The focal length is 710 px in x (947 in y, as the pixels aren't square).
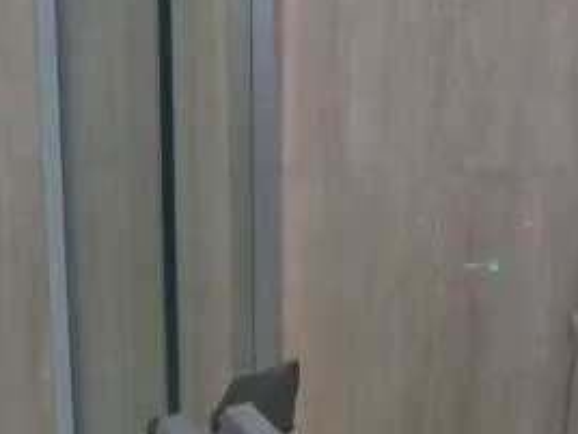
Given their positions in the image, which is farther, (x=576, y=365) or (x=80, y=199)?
(x=576, y=365)

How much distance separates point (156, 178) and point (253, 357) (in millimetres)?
408

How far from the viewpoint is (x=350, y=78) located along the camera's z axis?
810 millimetres

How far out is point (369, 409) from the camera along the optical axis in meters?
0.869

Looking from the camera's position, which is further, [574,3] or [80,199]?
[574,3]

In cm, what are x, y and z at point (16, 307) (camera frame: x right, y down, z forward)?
(-29.9, 7.5, 86.9)

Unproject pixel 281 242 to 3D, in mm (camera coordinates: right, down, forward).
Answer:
(-5, 22, 849)

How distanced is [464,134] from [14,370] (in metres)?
0.552

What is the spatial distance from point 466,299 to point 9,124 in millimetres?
539

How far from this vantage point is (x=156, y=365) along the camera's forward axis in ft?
1.551

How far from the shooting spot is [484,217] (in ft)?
2.698

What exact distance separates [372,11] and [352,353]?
0.306 m

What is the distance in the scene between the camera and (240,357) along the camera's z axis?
825 millimetres

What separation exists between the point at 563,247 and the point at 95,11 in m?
0.616

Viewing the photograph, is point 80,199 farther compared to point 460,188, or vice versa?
point 460,188

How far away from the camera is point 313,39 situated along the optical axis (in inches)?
31.75

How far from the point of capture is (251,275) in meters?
0.820

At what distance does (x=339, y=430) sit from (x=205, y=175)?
0.289 meters

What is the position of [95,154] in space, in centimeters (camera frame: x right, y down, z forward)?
(-10.1, -2.6, 40.4)

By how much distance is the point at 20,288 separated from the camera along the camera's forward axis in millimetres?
865

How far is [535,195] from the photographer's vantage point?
81.2 cm
